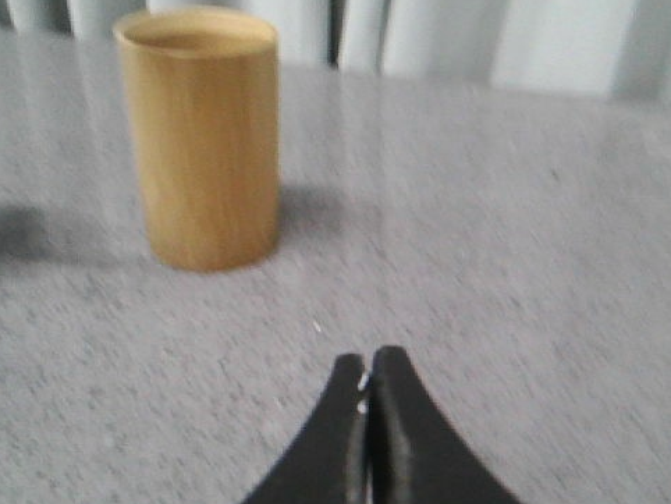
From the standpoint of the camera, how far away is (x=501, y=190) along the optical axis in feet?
1.655

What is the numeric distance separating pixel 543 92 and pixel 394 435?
0.648 meters

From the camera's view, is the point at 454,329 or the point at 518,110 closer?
the point at 454,329

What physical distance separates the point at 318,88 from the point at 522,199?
0.815 ft

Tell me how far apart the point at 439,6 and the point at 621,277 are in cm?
36.0

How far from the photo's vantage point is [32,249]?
0.412 metres

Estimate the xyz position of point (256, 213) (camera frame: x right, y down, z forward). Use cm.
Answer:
(-4.5, -2.2, 39.3)

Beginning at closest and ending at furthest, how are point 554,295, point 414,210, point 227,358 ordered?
point 227,358 → point 554,295 → point 414,210

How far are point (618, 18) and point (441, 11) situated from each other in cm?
16.6

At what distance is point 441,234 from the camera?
1.472 feet

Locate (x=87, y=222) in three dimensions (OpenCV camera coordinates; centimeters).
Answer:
(-15.5, -1.9, 43.9)

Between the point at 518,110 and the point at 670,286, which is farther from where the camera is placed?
the point at 518,110

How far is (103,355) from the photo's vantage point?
342mm

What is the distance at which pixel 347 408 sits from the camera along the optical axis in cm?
9.3

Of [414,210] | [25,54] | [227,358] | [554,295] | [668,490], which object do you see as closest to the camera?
[668,490]

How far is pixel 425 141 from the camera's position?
56.9 cm

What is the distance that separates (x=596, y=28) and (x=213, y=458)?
54.8 cm

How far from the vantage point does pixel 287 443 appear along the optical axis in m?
0.302

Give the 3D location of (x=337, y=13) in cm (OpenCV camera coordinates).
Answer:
(0.2, -24.4, 69.2)

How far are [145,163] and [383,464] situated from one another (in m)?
0.306

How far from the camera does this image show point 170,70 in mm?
330

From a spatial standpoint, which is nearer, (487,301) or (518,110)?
(487,301)

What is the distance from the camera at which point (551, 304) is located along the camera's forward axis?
393 mm
